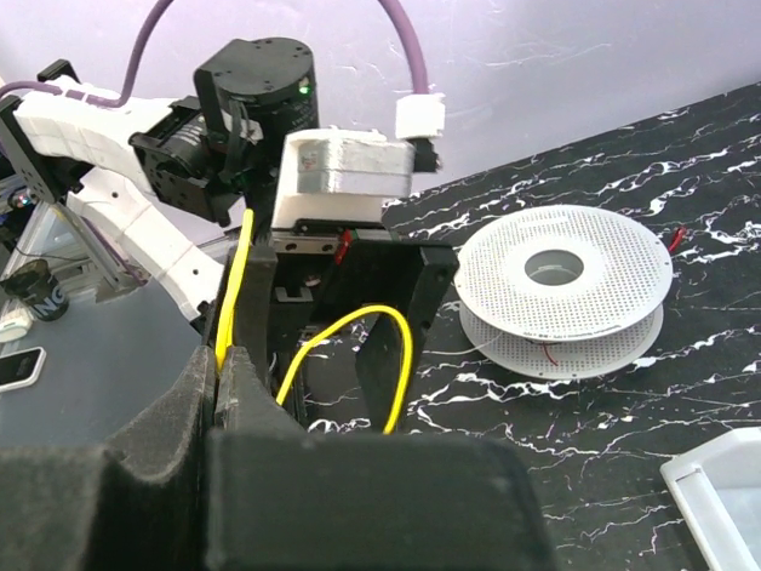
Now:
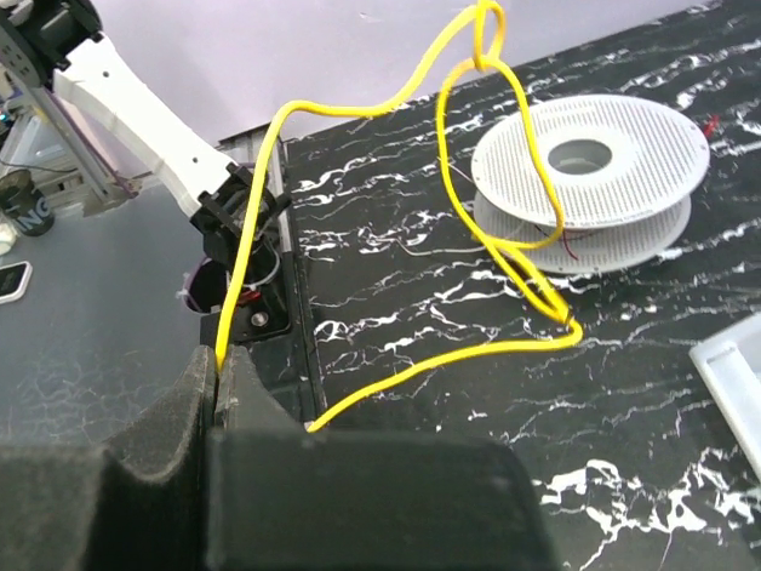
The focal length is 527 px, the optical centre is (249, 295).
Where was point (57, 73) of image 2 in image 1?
[70, 194]
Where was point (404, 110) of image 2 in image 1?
[396, 206]
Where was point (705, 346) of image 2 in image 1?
[675, 463]
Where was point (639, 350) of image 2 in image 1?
[615, 461]
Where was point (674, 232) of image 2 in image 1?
[647, 340]
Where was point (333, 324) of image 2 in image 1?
[326, 423]
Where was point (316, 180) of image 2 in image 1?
hidden
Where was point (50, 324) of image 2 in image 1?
[60, 411]
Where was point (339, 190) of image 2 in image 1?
hidden
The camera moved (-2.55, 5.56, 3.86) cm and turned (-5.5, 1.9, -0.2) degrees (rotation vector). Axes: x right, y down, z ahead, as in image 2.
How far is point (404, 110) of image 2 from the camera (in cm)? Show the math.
Match in image 1: (396, 206)
Lens distortion: small
Corrected for the turn = (396, 206) rotated by (5.5, -1.9, 0.2) degrees = (381, 154)
Parallax in y = 154 − 110 = 44 px
Pixels from centre = 154 − 295 = -141 px
Depth = (focal length × move down − pixels from centre × move ahead) ÷ parallax = (527 × 5.56 − (-141) × 3.86) ÷ 44 = (2930.12 − (-544.26)) ÷ 44 = 3474.38 ÷ 44 = 79.0 cm
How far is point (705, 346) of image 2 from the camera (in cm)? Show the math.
Match in image 1: (675, 463)
Lens distortion: too large to triangulate
Depth ≈ 39.5 cm
